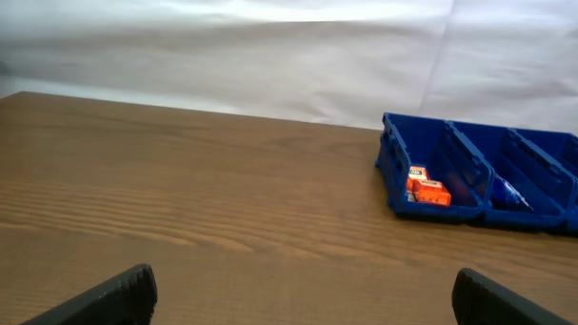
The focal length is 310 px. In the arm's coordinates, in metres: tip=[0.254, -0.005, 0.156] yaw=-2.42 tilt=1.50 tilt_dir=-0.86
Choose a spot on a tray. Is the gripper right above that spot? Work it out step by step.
Tray: at (433, 212)
Where the gripper would land: below the image
Offset right in the image ≈ 0.163 m
Offset up in the image ≈ 0.236 m
Image right, in the arm's axes = (cos(yaw), sin(yaw)) = (cos(-2.42), sin(-2.42)) = (-0.751, -0.661)
Image up, in the arm's axes = (-sin(yaw), cos(yaw)) = (0.661, -0.751)
Move = offset right × image right + offset up × image up = 0.163 × (-0.751, -0.661) + 0.236 × (0.661, -0.751) = (0.034, -0.285) m
Goal = tip + move = (0.254, -0.005) + (0.034, -0.285) = (0.288, -0.290) m
Distance to move = √(0.034² + (-0.285)²) = 0.287 m
Lined up (within 0.02 m)? 0.287 ≥ 0.02, so no
